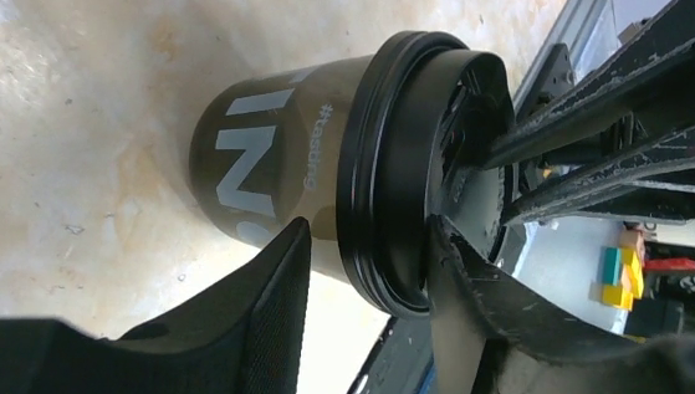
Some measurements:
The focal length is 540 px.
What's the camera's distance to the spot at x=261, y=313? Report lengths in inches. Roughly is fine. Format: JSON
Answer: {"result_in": 3}
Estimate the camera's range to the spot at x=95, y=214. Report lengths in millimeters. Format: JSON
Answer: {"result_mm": 179}
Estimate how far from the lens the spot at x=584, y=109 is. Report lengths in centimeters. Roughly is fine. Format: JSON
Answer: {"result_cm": 15}
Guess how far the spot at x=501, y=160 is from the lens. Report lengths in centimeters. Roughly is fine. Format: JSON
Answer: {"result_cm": 17}
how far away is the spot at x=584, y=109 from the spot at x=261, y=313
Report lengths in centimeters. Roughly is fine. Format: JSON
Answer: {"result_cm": 12}
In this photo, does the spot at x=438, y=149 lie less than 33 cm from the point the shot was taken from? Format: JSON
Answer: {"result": true}
